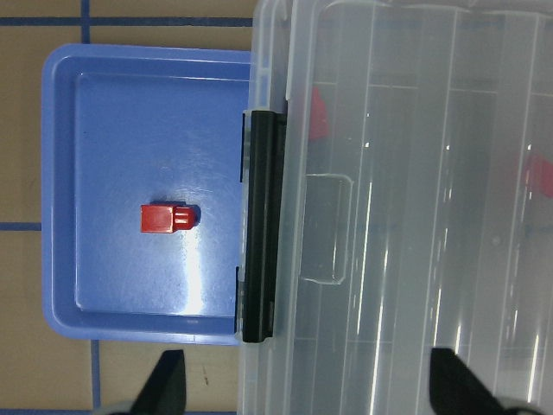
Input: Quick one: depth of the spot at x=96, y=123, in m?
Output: 0.467
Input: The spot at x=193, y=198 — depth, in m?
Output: 0.475
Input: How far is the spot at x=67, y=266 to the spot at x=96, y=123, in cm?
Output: 17.3
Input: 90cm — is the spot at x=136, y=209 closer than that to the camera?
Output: Yep.
